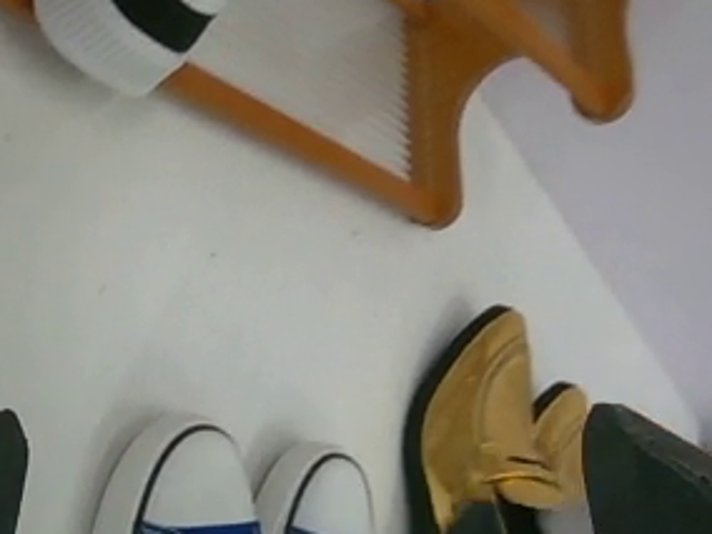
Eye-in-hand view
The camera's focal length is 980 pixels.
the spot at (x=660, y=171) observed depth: 89.5 centimetres.
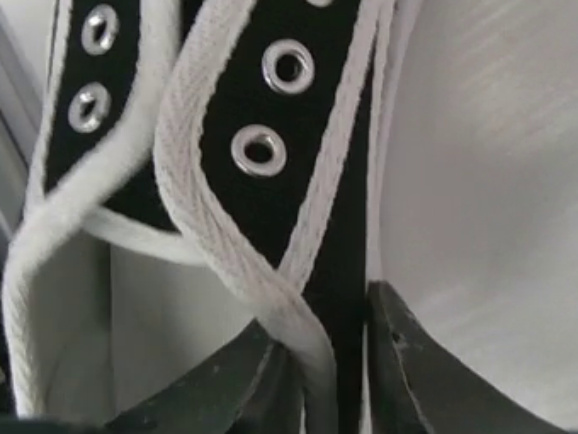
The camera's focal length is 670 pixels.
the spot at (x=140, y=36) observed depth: 12.3 centimetres.
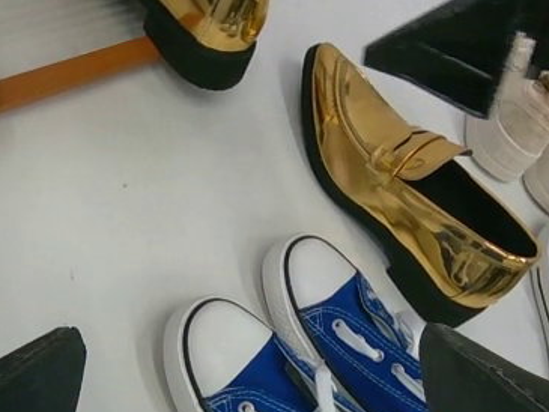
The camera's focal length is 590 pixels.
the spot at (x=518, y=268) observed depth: 46.4 centimetres.
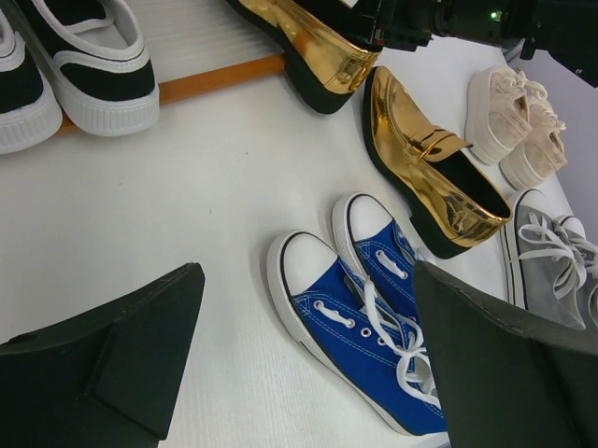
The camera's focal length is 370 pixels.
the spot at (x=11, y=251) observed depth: 28.0 centimetres.
